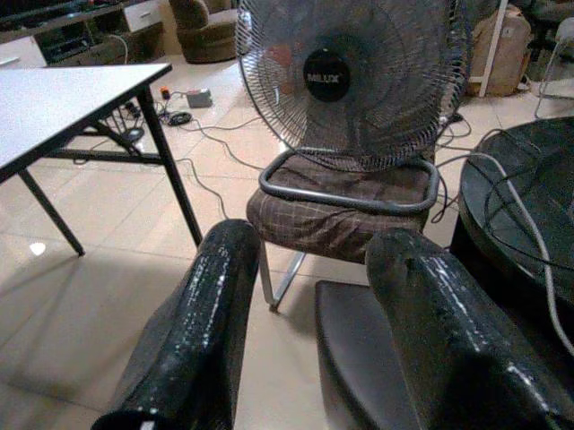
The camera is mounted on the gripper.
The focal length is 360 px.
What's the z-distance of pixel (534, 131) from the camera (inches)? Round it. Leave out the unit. 34
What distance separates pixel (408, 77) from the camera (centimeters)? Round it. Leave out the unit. 59
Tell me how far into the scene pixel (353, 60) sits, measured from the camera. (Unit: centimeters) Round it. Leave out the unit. 58
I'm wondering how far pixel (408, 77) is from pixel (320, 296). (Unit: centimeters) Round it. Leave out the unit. 42
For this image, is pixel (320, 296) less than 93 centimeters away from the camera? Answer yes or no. Yes.
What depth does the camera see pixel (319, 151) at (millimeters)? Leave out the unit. 770
